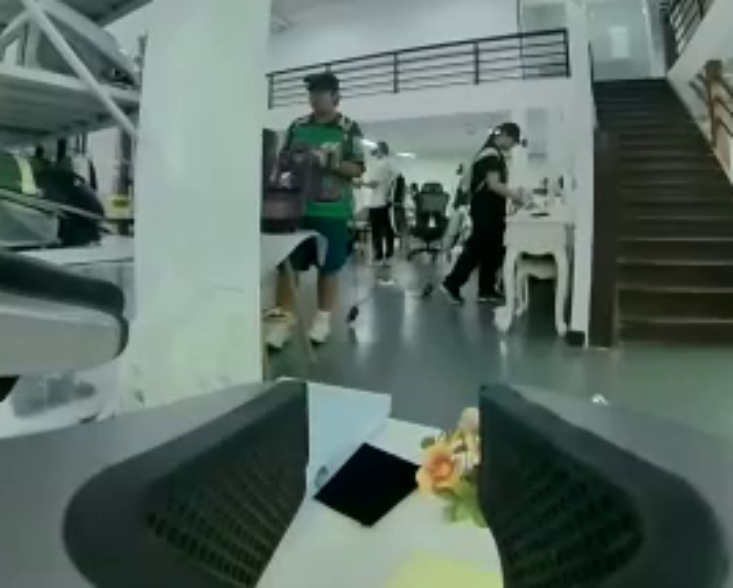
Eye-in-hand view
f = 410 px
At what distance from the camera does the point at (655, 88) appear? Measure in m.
Approximately 4.32 m.
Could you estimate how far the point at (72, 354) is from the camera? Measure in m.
Approximately 0.16 m.
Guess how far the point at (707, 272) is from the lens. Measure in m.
Approximately 2.34 m.
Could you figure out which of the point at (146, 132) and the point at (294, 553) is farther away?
The point at (146, 132).
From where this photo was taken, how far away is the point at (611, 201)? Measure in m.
Approximately 2.11 m.
